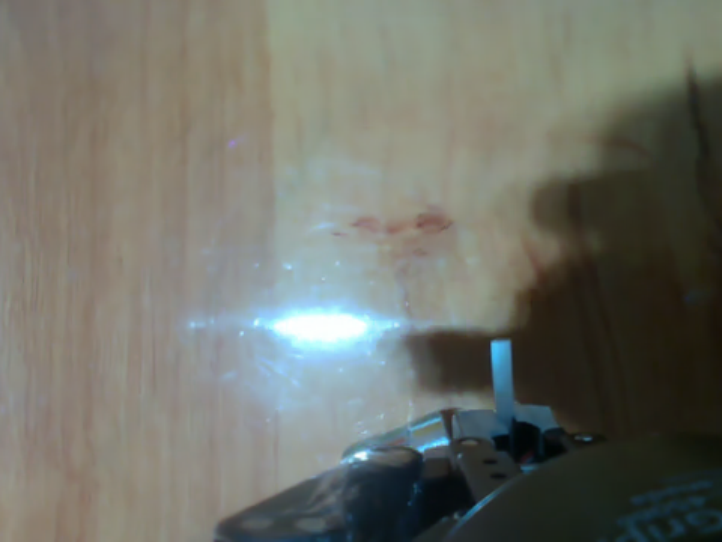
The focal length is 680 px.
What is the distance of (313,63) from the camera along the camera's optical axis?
0.358 metres

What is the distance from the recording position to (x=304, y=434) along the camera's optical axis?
35.4 centimetres

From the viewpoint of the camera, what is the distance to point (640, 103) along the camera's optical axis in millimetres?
344

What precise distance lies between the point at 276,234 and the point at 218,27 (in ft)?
0.369

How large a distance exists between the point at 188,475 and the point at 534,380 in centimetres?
18.6

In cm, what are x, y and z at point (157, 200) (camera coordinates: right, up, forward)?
(-10.7, 3.7, 36.3)

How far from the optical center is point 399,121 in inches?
13.93

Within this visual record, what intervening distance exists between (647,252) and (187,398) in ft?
0.816

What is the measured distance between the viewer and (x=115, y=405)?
0.362 m

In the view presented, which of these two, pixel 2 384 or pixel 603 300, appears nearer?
pixel 603 300

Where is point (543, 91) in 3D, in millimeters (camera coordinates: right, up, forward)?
(94, 92, 348)

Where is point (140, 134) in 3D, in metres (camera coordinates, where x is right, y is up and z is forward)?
(-0.116, 0.072, 0.365)

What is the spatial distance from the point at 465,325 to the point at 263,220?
11.8cm

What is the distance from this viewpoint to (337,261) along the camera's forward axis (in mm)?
355

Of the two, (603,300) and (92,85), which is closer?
(603,300)

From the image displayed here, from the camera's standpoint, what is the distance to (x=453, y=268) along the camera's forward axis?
1.148 feet

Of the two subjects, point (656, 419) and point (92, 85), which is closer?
point (656, 419)

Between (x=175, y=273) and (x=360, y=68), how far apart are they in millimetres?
144

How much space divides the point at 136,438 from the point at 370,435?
12.3cm

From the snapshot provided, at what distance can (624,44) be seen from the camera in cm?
34.6

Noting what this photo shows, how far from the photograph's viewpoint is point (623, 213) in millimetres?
344
